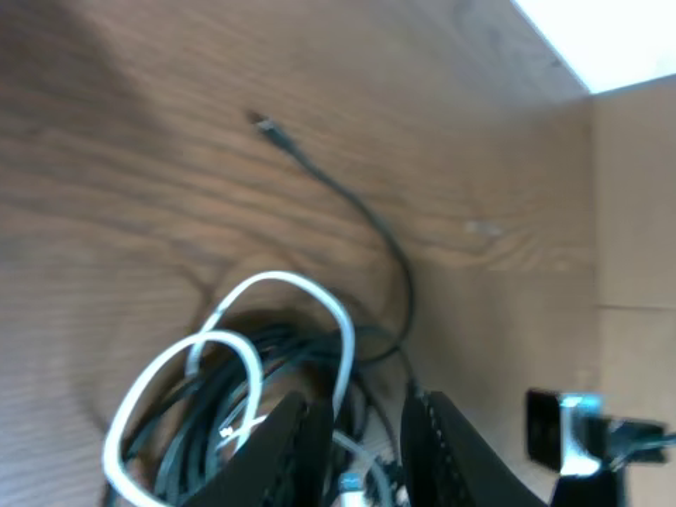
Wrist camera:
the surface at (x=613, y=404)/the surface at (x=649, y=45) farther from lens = surface at (x=613, y=404)
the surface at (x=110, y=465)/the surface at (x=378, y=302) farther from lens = surface at (x=378, y=302)
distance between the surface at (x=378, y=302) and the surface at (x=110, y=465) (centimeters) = 20.2
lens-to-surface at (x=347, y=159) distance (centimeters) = 32.6
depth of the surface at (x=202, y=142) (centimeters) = 24.3
